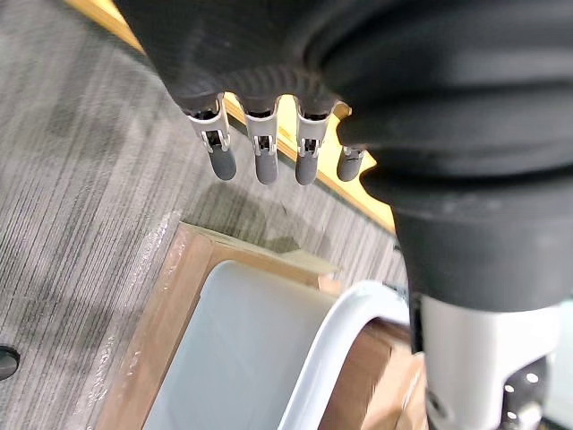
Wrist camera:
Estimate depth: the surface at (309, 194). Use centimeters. 83.9 cm
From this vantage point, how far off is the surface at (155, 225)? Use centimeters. 56.3 cm
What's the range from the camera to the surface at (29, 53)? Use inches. 15.7 in
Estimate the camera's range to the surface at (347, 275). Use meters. 1.062 m
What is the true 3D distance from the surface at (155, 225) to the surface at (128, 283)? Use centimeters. 12.9 cm
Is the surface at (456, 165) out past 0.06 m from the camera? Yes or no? no
